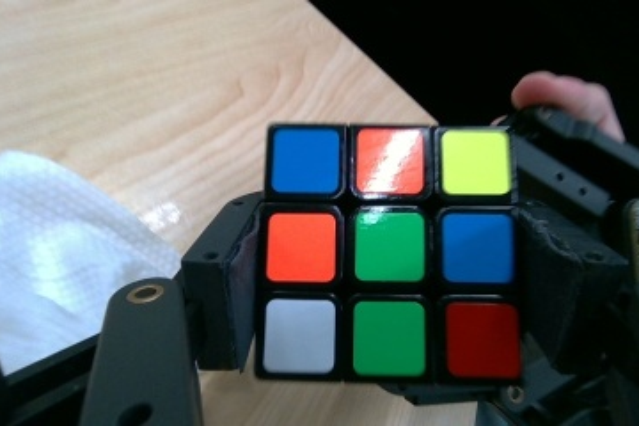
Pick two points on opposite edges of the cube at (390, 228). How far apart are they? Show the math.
Real size ≈ 6.2 cm
Edges: (386, 381), (393, 124)
Size in pixels = sqrt((393 - 386)^2 + (381 - 124)^2) = 257 px
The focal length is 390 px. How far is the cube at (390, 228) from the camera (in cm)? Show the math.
Depth = focal length * real size / size in pixels = 390 * 6.2 / 257 = 9.4 cm
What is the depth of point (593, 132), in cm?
13.5
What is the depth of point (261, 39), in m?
0.328
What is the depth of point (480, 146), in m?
0.090
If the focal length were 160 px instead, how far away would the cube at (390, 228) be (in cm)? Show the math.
Depth = focal length * real size / size in pixels = 160 * 6.2 / 257 = 3.9 cm
